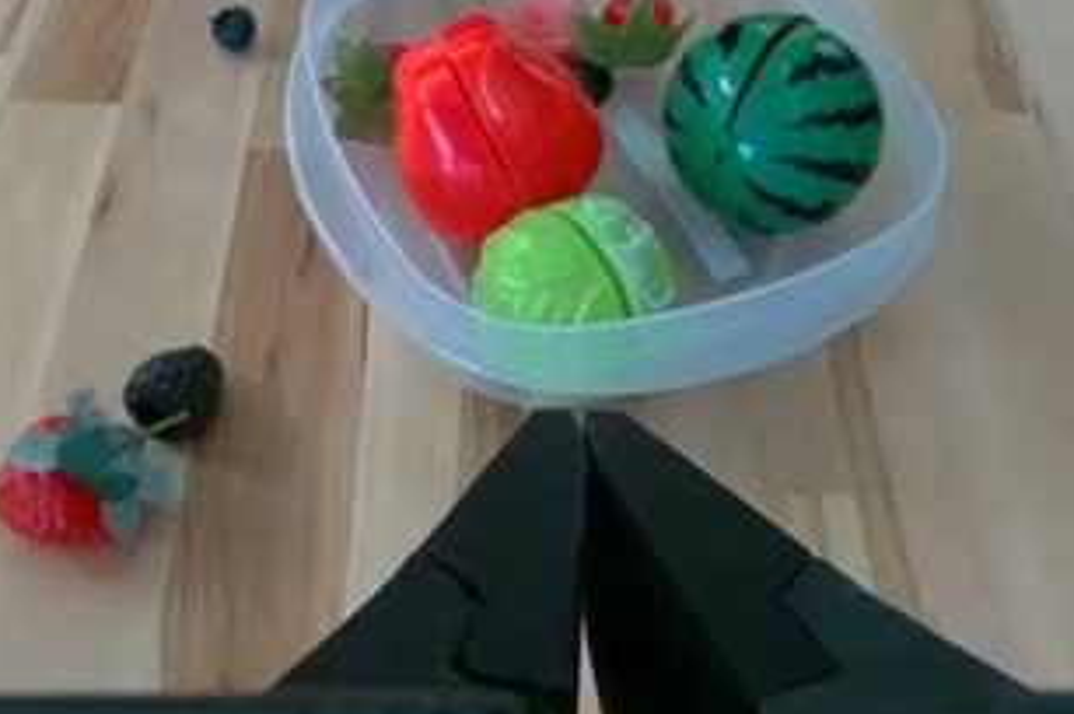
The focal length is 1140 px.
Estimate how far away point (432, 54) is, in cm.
31.9
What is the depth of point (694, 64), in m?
0.319
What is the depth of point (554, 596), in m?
0.068
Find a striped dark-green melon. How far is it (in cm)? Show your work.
Pixel: (771, 99)
Edges: (666, 124), (883, 124)
Apparent size = 883 - 666 = 217 px
Actual size ≈ 5.8 cm
Depth = focal length × actual size / apparent size = 1140 × 5.8 / 217 = 30.5 cm
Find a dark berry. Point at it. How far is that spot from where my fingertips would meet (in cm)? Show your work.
Where the fingertips would meet: pixel (601, 471), depth ≈ 11.0 cm
Dark berry: pixel (173, 386), depth ≈ 29.4 cm
Ahead = object depth - fingertip depth = 29.4 - 11.0 = 18.4 cm
Right of the fingertips ≈ -9.4 cm
Down from the fingertips ≈ 1.0 cm
Total distance = √(ahead² + right² + down²) = √(18.4² + (-9.4)² + 1.0²) = 20.7 cm
